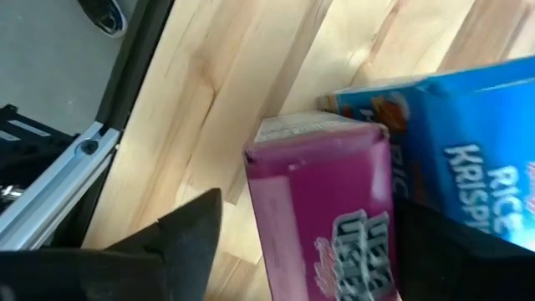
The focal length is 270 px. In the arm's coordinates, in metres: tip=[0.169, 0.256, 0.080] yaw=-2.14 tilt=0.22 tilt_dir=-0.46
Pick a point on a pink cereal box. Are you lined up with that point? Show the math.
Pink cereal box: pixel (323, 213)
Going straight down, the gripper lands at: (299, 196)
Gap right in the picture ~ 0.003 m
Gap up in the picture ~ 0.006 m (as if seen from straight overhead; perspective puts the point's pixel below the landing spot)
Picture right, in the arm's axes = (cos(yaw), sin(yaw)) = (cos(-2.14), sin(-2.14)) = (-0.539, -0.842)
Picture up, in the arm's axes = (-sin(yaw), cos(yaw)) = (0.842, -0.539)
Move = gap right * picture right + gap up * picture up = 0.003 * (-0.539, -0.842) + 0.006 * (0.842, -0.539) = (0.003, -0.006) m
New position = tip + move = (0.169, 0.256) + (0.003, -0.006) = (0.172, 0.250) m
Length of the move = sqrt(0.003**2 + (-0.006)**2) = 0.007 m
Lined up (within 0.02 m)? 0.007 < 0.02, so yes
